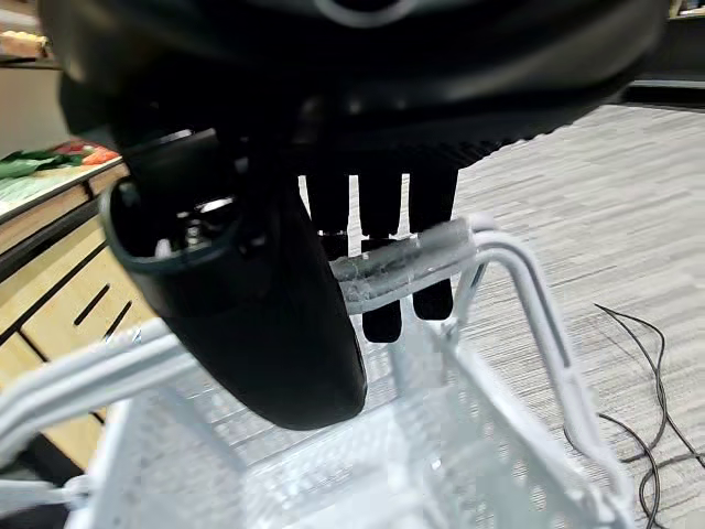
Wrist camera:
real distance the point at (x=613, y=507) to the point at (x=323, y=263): 18.3 centimetres
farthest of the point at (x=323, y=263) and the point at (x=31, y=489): the point at (x=31, y=489)
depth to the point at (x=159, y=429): 27.3 centimetres
